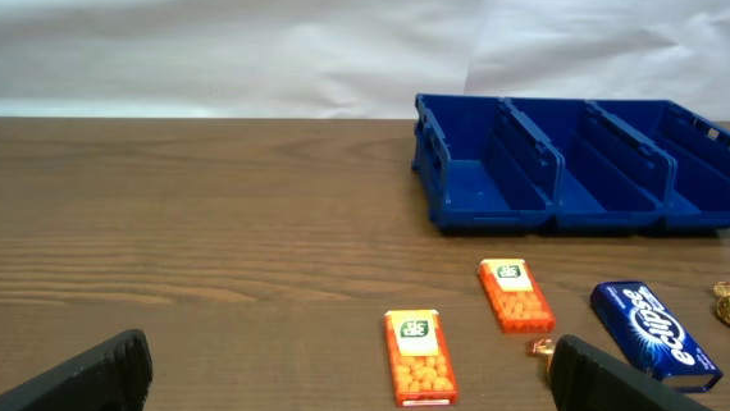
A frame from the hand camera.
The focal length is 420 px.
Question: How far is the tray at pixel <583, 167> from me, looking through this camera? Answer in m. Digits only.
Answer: 0.480

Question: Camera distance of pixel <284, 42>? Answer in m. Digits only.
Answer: 0.551

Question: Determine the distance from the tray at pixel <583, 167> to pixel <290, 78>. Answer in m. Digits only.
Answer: 0.389

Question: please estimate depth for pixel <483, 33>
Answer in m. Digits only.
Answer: 0.554

